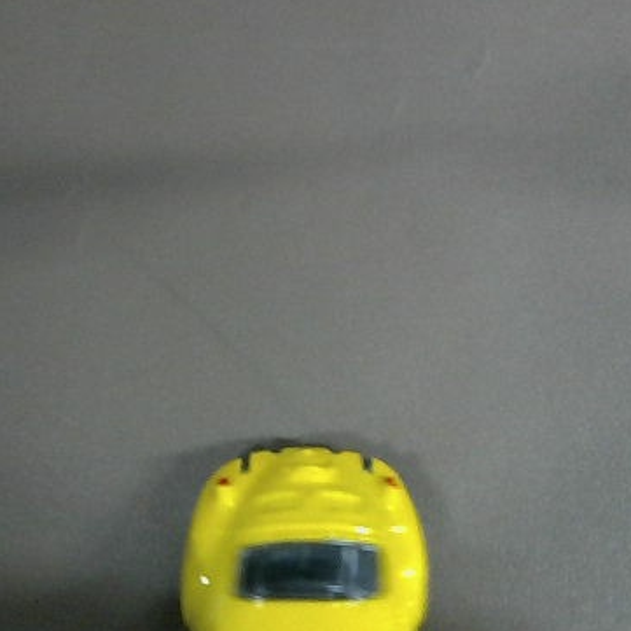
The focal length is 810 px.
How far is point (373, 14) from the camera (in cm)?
18.4
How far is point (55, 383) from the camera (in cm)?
17.6
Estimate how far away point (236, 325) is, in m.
0.177
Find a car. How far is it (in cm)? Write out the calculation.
Position in the image: (306, 567)
Endpoints: (182, 610), (425, 610)
Span in pixels = 425 − 182 = 243 px
Real span ≈ 4.4 cm
Distance = focal length × real span ÷ span in pixels = 810 × 4.4 ÷ 243 = 14.7 cm
